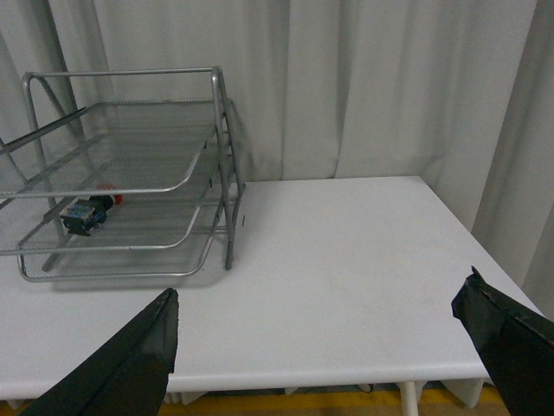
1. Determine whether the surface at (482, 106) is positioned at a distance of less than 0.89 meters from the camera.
yes
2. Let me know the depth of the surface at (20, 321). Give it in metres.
Close to 0.440 meters.
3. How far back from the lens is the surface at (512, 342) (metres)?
That's 0.079 meters.
